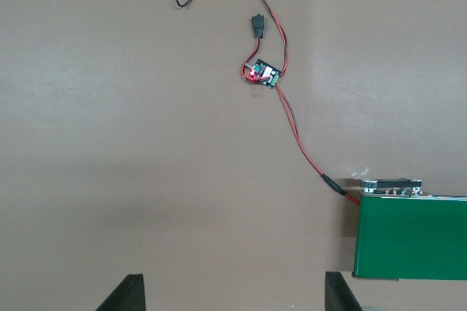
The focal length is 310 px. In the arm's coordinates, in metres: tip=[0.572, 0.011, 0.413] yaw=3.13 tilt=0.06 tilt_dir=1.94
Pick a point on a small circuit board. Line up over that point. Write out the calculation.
Small circuit board: pixel (261, 71)
Spot straight below the gripper: (245, 165)
Error right in the picture ≈ 0.032 m
Error up in the picture ≈ 0.170 m
Picture right, in the arm's axes = (cos(yaw), sin(yaw)) = (cos(3.13), sin(3.13)) = (-1.000, 0.012)
Picture up, in the arm's axes = (-sin(yaw), cos(yaw)) = (-0.012, -1.000)
Move = error right × picture right + error up × picture up = 0.032 × (-1.000, 0.012) + 0.170 × (-0.012, -1.000) = (-0.034, -0.170) m
New position = tip + move = (0.572, 0.011) + (-0.034, -0.170) = (0.538, -0.159) m
Distance to move = √((-0.034)² + (-0.170)²) = 0.173 m
Lined up already (within 0.02 m)? 0.173 ≥ 0.02, so no
